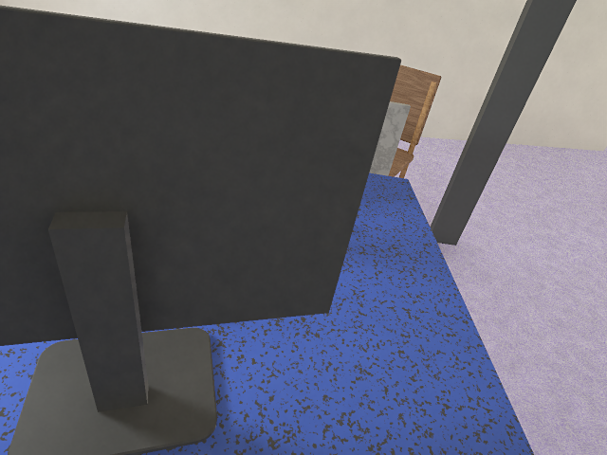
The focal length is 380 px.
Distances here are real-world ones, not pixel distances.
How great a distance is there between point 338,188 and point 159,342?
355 millimetres

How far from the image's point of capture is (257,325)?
1.996 feet

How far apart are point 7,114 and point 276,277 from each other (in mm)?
281

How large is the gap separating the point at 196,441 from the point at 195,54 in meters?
0.417

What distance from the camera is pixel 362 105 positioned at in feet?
1.108

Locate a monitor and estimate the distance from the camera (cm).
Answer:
(165,211), 34.8 cm

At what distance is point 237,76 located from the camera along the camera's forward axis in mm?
295

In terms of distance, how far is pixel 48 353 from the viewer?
0.502 m

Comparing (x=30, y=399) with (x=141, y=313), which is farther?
(x=30, y=399)

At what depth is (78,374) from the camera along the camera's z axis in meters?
0.484

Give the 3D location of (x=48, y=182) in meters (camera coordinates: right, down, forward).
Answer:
(-0.206, -0.036, 0.304)

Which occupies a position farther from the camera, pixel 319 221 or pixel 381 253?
pixel 381 253

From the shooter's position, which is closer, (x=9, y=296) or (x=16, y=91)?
(x=16, y=91)

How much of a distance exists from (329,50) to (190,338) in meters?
0.440

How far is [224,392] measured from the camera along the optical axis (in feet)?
1.662

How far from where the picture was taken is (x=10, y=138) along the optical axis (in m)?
0.279

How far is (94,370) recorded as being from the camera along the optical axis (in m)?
0.407

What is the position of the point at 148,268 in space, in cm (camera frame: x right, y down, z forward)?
(-15.6, 4.2, 38.0)
